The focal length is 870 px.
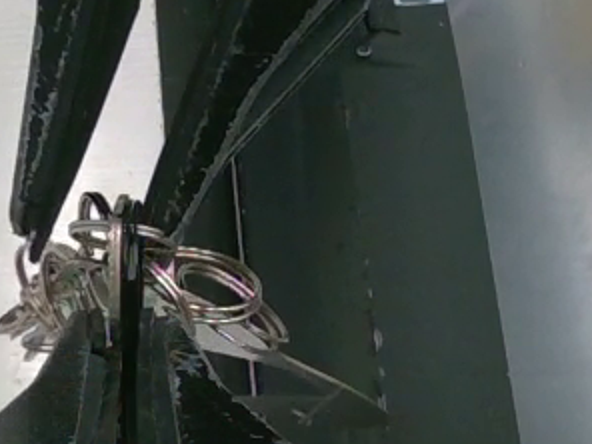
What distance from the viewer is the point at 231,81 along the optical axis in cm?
13.1

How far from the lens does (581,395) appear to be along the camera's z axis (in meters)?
0.46

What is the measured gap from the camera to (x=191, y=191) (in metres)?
0.14

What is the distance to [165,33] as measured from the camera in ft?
1.54

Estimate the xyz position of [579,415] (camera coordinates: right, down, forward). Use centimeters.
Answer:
(13.8, 9.6, 46.0)

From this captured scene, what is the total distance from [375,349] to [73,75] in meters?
0.33

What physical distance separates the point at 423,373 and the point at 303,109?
0.492 feet

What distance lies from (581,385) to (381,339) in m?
0.10

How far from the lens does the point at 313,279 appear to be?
1.473ft

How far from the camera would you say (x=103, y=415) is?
9.4 centimetres

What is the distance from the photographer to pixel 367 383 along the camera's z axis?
439mm

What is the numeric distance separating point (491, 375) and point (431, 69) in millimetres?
167

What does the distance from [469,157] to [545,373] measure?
0.12m

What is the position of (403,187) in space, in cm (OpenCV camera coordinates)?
(5.4, -1.8, 47.2)

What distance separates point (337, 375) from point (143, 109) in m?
0.17

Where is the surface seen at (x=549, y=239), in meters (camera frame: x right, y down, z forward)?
(0.130, 0.009, 0.484)

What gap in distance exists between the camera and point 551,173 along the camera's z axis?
49.5 cm

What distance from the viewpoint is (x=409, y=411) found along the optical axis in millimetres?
440
